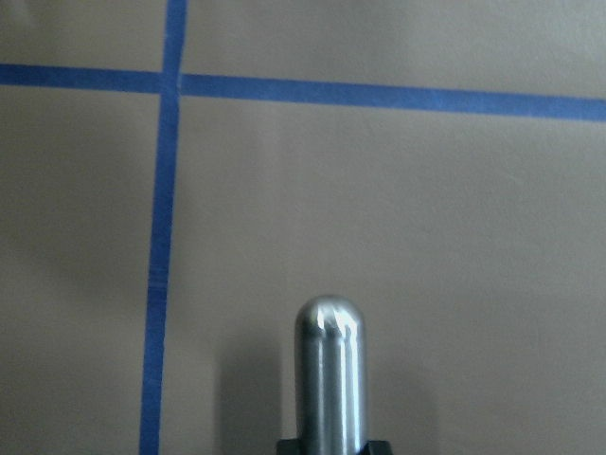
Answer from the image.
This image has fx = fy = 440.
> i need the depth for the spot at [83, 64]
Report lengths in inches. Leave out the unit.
8.0
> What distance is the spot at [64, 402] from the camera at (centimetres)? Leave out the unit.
21.2
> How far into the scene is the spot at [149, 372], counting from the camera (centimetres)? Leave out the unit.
20.7
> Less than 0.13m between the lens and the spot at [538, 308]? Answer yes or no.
No.
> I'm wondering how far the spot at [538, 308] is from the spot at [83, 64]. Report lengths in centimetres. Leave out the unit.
23.2
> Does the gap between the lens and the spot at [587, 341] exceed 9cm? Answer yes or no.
Yes.
